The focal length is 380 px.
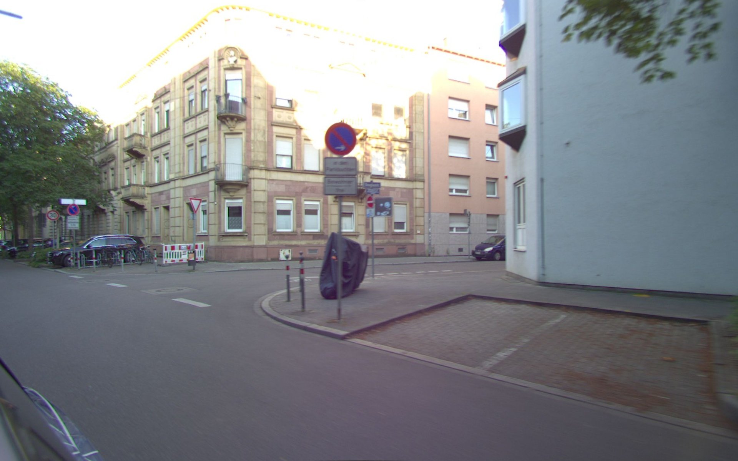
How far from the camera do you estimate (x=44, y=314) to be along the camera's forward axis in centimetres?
738

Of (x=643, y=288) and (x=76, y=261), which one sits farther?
(x=76, y=261)

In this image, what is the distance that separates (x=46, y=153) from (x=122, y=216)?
6.68 metres

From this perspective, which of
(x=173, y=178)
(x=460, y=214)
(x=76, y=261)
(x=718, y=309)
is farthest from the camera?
(x=460, y=214)

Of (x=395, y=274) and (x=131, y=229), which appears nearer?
(x=395, y=274)

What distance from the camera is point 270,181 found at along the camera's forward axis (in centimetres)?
2174

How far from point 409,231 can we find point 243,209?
10.9 meters

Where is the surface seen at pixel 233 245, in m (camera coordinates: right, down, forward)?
(-7.06, 0.87, 20.93)

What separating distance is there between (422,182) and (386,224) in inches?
155

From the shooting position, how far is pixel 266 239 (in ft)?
70.6

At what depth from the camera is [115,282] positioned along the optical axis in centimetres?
1314

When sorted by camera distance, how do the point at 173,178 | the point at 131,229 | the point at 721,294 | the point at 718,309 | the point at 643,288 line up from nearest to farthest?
the point at 718,309 < the point at 721,294 < the point at 643,288 < the point at 173,178 < the point at 131,229

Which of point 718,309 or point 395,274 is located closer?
point 718,309

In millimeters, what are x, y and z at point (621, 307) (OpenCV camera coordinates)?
(4730, 1398, 7033)

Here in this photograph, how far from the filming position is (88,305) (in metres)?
8.39

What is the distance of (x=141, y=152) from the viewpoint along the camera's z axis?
91.5 ft

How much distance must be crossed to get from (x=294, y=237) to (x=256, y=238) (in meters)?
2.23

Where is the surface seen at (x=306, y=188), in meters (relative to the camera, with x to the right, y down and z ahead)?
(-3.36, -2.37, 22.73)

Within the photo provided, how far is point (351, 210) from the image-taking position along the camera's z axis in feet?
78.5

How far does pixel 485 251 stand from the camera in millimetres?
24244

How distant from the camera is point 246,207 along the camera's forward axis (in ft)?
69.4

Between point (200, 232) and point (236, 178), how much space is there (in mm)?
4391

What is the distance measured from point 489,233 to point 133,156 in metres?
27.6
